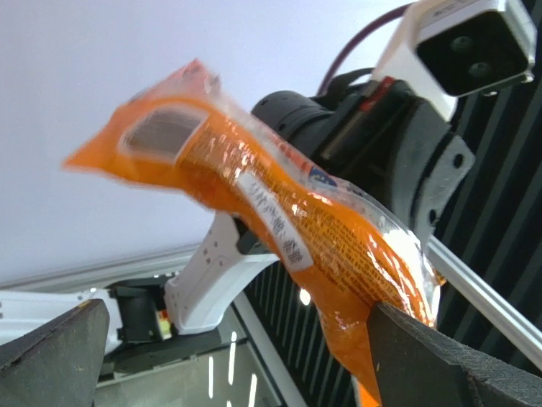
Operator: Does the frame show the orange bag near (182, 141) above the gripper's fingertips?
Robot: yes
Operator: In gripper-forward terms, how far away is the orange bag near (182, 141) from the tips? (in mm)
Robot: 36
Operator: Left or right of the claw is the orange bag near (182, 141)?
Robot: left
